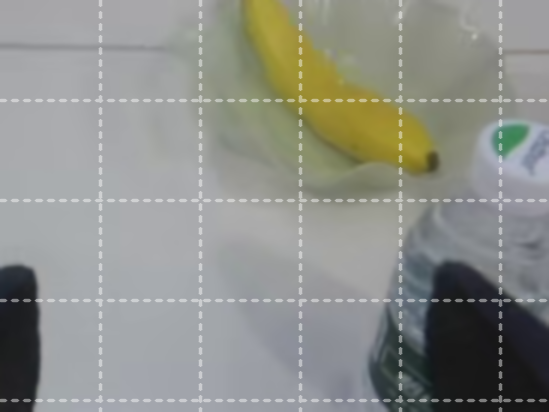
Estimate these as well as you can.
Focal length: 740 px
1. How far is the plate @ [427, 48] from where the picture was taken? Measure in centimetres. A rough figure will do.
53 cm
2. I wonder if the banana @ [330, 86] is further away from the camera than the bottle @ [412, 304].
yes
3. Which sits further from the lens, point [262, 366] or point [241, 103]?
point [241, 103]
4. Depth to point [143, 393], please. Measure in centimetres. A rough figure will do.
37 cm
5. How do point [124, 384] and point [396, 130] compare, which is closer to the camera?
point [124, 384]
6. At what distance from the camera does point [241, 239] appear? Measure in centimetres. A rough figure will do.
44 cm
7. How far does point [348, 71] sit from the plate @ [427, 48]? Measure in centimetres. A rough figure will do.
6 cm
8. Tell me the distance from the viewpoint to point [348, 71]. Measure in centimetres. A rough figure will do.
55 cm
